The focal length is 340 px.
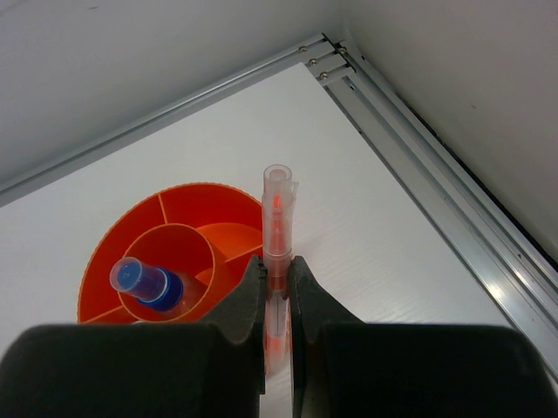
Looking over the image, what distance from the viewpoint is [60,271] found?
35.1 cm

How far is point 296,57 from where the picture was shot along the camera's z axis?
461mm

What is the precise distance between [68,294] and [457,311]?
1.187 ft

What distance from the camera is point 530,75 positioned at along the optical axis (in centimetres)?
26.2

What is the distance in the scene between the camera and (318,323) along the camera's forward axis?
78mm

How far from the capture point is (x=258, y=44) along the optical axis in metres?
0.459

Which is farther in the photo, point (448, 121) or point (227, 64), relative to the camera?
point (227, 64)

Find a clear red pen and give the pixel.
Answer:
(277,210)

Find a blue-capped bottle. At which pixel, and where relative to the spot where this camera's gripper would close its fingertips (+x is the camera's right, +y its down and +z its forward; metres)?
(146, 282), offset (-0.066, 0.012, 0.019)

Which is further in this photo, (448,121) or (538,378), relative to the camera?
(448,121)

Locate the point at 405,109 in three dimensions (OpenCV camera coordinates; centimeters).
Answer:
(14.5, -12.1, 40.5)

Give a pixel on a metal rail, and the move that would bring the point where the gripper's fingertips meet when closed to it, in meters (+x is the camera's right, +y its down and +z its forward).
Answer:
[436, 166], offset (0.163, -0.070, 0.210)

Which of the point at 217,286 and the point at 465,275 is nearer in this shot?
the point at 217,286

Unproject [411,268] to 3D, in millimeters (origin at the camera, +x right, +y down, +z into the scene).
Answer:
(113, 50, 301)

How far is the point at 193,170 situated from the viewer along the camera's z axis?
384mm

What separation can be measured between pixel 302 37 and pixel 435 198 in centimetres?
29.7

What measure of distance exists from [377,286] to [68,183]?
14.43 inches

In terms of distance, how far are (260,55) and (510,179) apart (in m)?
0.345

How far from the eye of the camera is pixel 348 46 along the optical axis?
472 millimetres

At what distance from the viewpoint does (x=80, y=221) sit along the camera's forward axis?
374 mm
